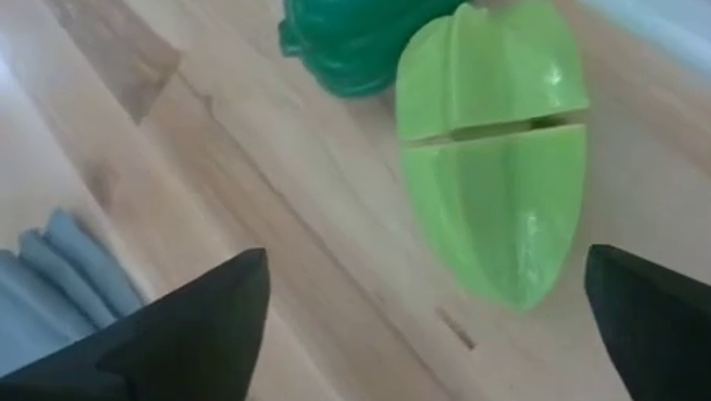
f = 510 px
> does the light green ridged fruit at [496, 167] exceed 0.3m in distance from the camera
Nope.
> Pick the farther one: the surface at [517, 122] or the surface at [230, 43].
The surface at [230, 43].
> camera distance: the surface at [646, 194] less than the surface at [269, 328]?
Yep.
